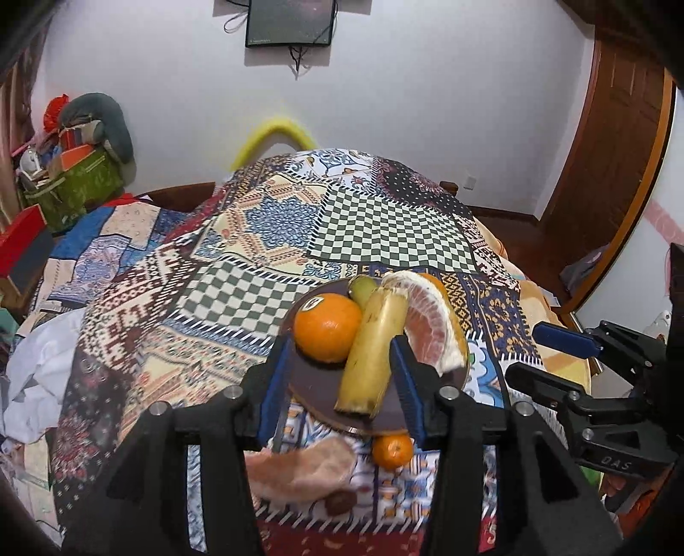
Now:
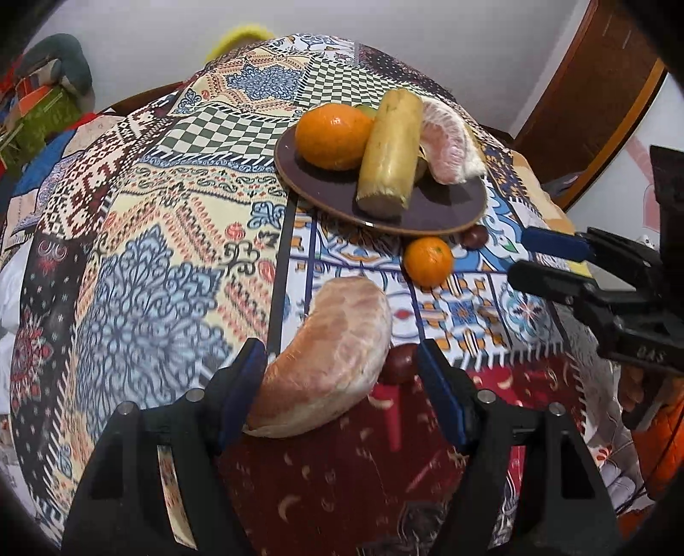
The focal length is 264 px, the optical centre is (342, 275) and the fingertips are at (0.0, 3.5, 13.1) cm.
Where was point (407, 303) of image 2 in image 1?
[369, 480]
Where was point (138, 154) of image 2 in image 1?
[164, 306]
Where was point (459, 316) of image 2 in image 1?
[412, 491]
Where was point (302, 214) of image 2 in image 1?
[296, 404]
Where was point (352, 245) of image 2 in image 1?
[333, 433]
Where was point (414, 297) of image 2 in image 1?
[377, 475]
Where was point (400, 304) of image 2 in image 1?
[363, 481]
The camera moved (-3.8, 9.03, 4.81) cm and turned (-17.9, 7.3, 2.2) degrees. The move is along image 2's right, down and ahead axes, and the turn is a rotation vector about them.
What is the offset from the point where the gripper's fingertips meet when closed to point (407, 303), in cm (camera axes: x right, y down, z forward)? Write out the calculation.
Same point in image 1: (369, 480)
Lens distortion: too large to triangulate
Depth by eye ≈ 16.1 cm
Right of the camera = (x - centre x) × depth / focal length = (407 - 342) × 16.1 / 264 = 4.0 cm
Down from the camera = (y - centre y) × depth / focal length = (303 - 275) × 16.1 / 264 = 1.7 cm
From the fingertips = (right, down, depth) - fingertips = (4.0, 1.7, 16.1) - (0.0, 3.5, 13.1) = (4.0, -1.8, 3.0) cm
Between the fingers? no
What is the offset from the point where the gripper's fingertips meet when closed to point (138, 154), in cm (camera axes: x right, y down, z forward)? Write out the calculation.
Same point in image 1: (164, 306)
Lens distortion: too large to triangulate
Depth by eye ≈ 18.6 cm
Right of the camera ≈ -20.9 cm
Down from the camera ≈ -12.4 cm
From the fingertips = (right, down, depth) - fingertips = (-20.9, -12.4, 18.6) - (0.0, 3.5, 13.1) = (-20.9, -15.9, 5.5) cm
Between the fingers? no
